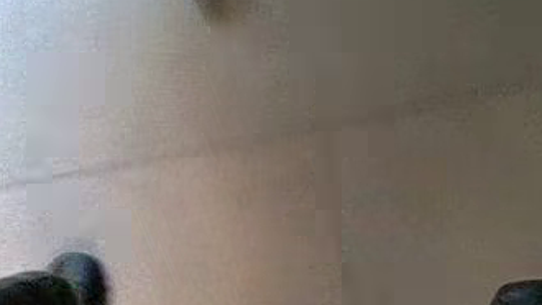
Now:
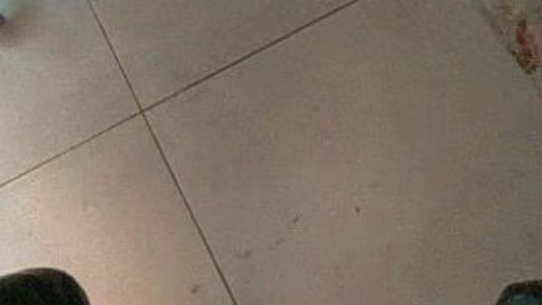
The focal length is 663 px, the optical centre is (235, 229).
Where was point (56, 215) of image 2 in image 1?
[210, 199]
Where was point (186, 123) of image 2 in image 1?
[365, 150]
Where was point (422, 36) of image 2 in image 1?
out of view
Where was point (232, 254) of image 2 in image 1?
[370, 292]
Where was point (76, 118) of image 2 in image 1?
[258, 112]
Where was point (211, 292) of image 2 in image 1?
out of view
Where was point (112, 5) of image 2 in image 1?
[328, 12]
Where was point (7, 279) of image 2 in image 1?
on the gripper
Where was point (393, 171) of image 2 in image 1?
out of view
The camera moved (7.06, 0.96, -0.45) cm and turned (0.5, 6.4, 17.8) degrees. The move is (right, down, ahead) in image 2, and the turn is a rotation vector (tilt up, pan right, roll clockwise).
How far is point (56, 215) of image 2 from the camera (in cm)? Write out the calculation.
In image 1: (210, 199)
Lens distortion: small
Corrected for the turn = (210, 199) rotated by (-0.5, -6.4, -17.8) degrees = (129, 225)
Disparity in x = 129 − 56 = 73 px
Pixels from centre = 129 − 235 = -106 px
Depth = (focal length × move right − pixels from centre × move ahead) ÷ disparity = (663 × 7.06 − (-106) × (-0.45)) ÷ 73 = (4680.78 − 47.7) ÷ 73 = 4633.08 ÷ 73 = 63.5 cm
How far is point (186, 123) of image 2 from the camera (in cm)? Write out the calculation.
In image 1: (365, 150)
Lens distortion: small
Corrected for the turn = (365, 150) rotated by (-0.5, -6.4, -17.8) degrees = (262, 133)
Disparity in x = 262 − 186 = 76 px
Pixels from centre = 262 − 235 = 27 px
Depth = (focal length × move right − pixels from centre × move ahead) ÷ disparity = (663 × 7.06 − 27 × (-0.45)) ÷ 76 = (4680.78 − (-12.15)) ÷ 76 = 4692.93 ÷ 76 = 61.7 cm
